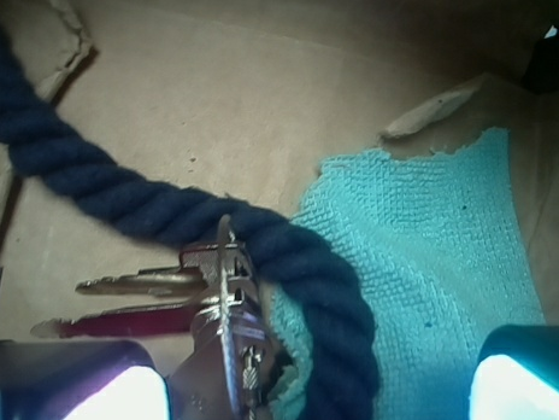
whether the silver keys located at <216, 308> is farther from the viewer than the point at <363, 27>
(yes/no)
no
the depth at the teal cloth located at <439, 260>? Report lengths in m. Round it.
Close to 0.11 m.
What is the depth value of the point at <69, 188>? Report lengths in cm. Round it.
It's 10 cm away.
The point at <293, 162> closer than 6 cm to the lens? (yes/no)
no
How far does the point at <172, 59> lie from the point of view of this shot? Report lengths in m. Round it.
0.13 m from the camera.
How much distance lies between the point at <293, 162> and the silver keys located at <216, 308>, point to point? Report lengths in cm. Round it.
The distance is about 5 cm.
